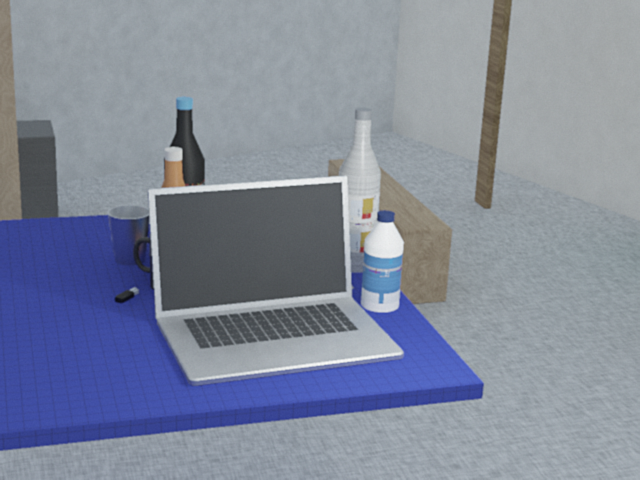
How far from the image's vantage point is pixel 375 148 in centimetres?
569.4

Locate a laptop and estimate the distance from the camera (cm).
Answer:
[259, 280], 185.6 cm

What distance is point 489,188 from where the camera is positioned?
4807mm

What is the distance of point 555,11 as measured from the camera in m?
4.958

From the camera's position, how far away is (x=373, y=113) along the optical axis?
19.410ft

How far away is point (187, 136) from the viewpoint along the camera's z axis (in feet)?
6.606

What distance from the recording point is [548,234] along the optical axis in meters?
4.563

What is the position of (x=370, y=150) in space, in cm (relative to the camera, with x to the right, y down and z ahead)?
(9.1, -16.2, 200.1)

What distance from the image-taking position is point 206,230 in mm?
1816

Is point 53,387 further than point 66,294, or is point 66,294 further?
point 66,294

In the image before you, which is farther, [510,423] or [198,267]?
[510,423]

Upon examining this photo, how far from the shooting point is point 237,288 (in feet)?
6.051

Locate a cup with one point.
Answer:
[128, 232]

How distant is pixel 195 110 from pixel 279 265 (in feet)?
11.443

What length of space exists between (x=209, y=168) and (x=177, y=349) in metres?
3.589

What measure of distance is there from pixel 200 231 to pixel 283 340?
232 millimetres

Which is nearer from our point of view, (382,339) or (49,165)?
(382,339)

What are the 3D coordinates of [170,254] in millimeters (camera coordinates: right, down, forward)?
(-243, 24, 1799)

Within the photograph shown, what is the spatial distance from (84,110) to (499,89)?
1821mm
